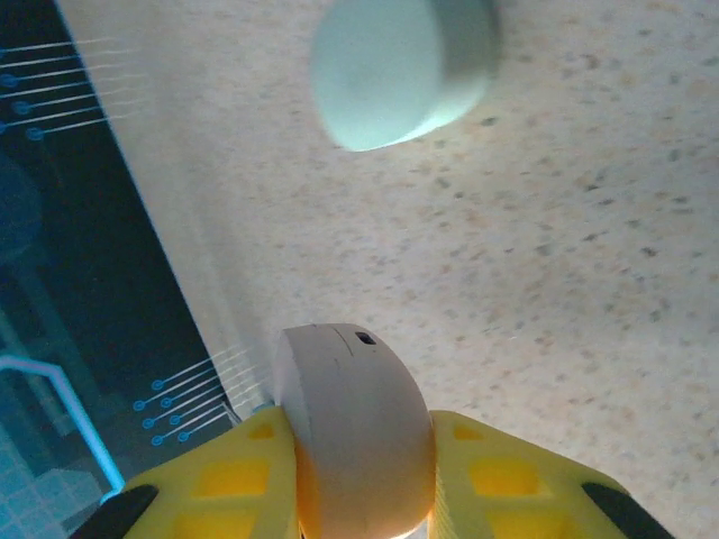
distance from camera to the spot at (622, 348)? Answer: 11.7 cm
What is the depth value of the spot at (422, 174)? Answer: 15.2 cm
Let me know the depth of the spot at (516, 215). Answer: 12.7 cm
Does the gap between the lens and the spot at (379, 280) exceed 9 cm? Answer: yes
